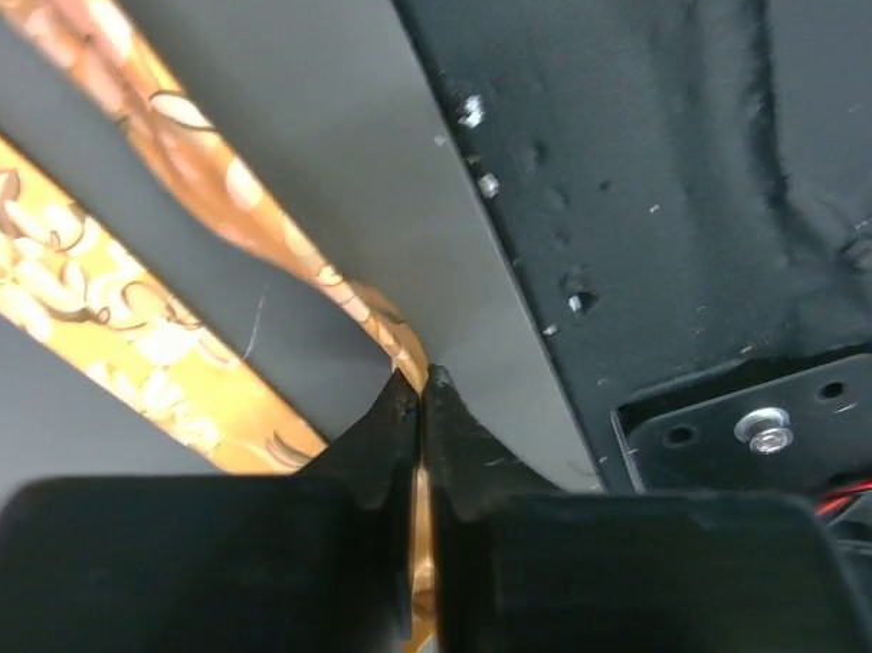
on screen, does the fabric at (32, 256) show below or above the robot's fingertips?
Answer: Above.
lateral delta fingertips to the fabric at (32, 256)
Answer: Left 3.6 inches.
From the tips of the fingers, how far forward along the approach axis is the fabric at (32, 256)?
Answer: 0.5 inches.
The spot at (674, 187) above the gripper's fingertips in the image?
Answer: Yes.
